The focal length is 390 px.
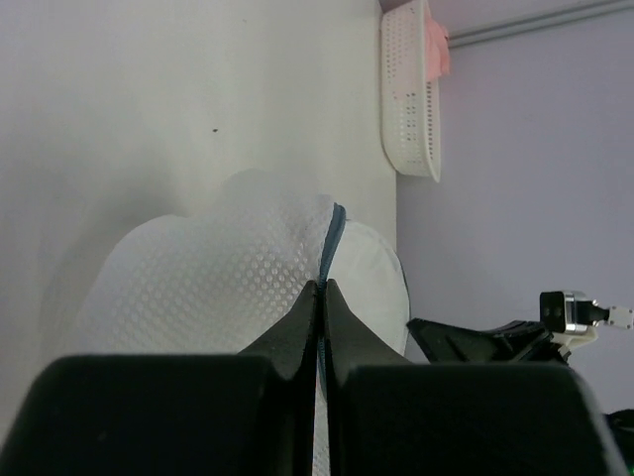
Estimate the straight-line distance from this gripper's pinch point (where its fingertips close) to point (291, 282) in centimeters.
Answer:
1.2

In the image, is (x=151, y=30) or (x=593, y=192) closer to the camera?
(x=151, y=30)

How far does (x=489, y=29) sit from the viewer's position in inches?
33.73

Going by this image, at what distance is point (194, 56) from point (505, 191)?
0.722 metres

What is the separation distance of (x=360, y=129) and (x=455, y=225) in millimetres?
353

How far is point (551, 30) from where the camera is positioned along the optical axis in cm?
82.1

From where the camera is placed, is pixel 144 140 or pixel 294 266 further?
pixel 144 140

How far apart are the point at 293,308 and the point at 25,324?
0.439 ft

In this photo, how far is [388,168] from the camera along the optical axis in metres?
0.784

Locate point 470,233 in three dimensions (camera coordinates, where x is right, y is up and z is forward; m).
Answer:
(0.316, 0.014, 0.829)

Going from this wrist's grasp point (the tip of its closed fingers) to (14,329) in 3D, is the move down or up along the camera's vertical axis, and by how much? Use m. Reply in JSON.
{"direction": "down", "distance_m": 0.019}

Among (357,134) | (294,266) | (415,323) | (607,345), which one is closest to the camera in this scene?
(294,266)

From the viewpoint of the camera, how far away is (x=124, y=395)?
32 mm

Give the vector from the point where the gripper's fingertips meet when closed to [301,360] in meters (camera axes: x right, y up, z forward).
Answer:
(-0.002, -0.005, -0.073)

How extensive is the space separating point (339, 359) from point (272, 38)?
37.3cm

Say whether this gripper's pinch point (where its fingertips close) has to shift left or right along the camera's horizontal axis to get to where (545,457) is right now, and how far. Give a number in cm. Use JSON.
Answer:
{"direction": "right", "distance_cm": 1.8}

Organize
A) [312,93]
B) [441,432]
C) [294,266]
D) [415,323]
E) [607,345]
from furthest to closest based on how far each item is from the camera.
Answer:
[607,345] > [312,93] > [415,323] > [294,266] > [441,432]

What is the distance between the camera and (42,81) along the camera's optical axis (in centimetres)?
17.6

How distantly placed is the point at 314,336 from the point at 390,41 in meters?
0.755

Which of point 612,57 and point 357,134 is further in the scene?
point 612,57

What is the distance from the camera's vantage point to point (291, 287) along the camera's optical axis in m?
0.154

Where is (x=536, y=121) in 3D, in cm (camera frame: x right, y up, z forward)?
(45.1, 25.0, 80.9)

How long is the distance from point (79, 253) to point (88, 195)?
2.9 cm

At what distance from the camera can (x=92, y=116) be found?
0.651ft

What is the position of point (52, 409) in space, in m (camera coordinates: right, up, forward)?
(-0.022, -0.014, 0.031)

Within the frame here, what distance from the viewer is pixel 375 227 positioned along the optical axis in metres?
0.675

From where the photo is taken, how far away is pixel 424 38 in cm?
68.7
